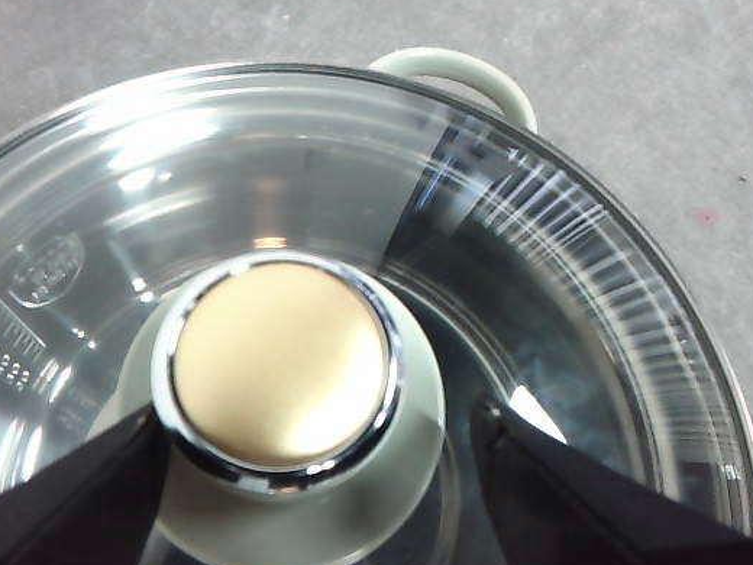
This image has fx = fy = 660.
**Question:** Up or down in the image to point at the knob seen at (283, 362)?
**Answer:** up

